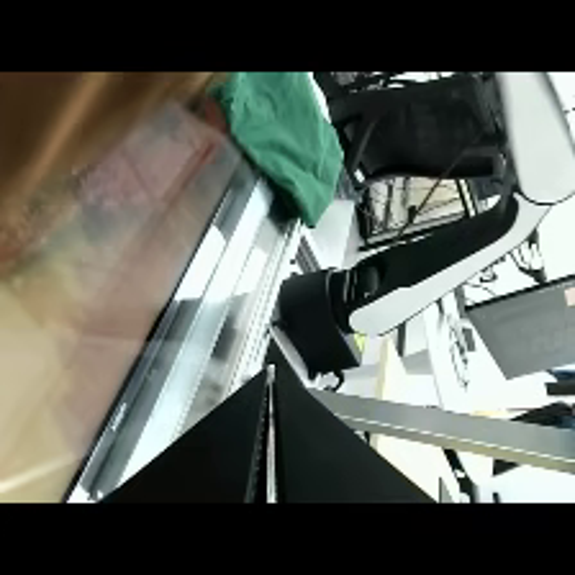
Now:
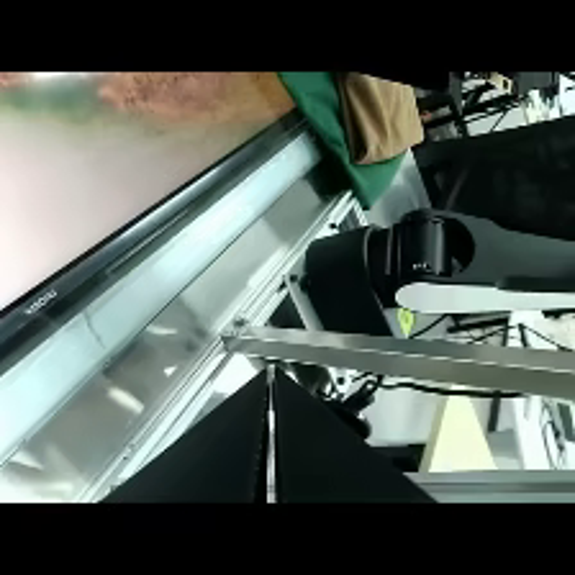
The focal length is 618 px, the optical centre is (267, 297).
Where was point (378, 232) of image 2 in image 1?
[337, 273]
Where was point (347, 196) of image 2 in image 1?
[298, 225]
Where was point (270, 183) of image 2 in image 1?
[243, 240]
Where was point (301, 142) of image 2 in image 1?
[259, 190]
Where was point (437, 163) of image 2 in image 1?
[346, 117]
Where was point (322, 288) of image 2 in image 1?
[295, 324]
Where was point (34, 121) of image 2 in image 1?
[90, 276]
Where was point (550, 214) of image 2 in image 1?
[447, 157]
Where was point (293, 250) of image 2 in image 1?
[268, 294]
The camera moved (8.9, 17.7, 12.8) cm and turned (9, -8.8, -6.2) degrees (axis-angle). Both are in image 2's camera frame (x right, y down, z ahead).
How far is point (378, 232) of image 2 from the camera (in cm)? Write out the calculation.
Same point in image 1: (337, 273)
Lens distortion: small
Corrected for the turn = (337, 273) rotated by (-9, 8.8, 6.2) degrees = (433, 385)
Shift in y = 385 - 232 = 153 px
Pixels from centre = 385 - 297 = 88 px
Depth = (focal length * move down - pixels from centre * move ahead) / shift = (618 * 17.7 - 88 * 12.8) / 153 = (10938.6 - 1126.4) / 153 = 9812.2 / 153 = 64.1 cm
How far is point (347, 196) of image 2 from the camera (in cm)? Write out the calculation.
Same point in image 1: (298, 225)
Lens distortion: small
Corrected for the turn = (298, 225) rotated by (-9, 8.8, 6.2) degrees = (397, 331)
Shift in y = 331 - 196 = 135 px
Pixels from centre = 331 - 297 = 34 px
Depth = (focal length * move down - pixels from centre * move ahead) / shift = (618 * 17.7 - 34 * 12.8) / 135 = (10938.6 - 435.2) / 135 = 10503.4 / 135 = 77.8 cm
